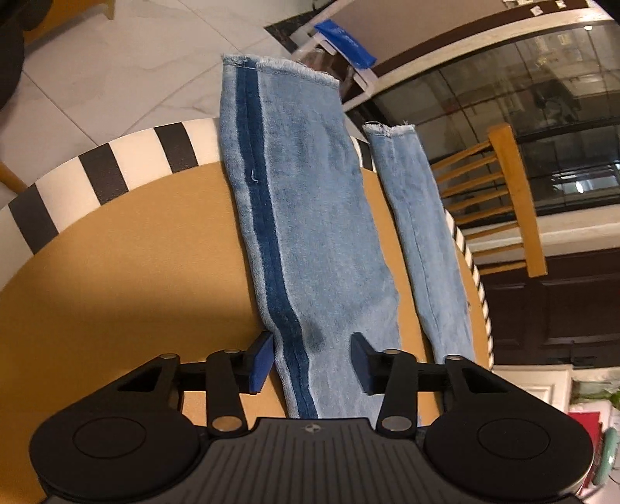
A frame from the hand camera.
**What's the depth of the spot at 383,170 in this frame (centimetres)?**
27.8 centimetres

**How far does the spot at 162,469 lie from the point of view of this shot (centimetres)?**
4.0 centimetres

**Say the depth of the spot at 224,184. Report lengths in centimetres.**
16.2 centimetres

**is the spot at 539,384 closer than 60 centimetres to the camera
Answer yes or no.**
no

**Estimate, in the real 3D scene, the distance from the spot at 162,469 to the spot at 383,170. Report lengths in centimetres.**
29.3 centimetres

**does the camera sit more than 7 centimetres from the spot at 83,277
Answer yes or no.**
yes

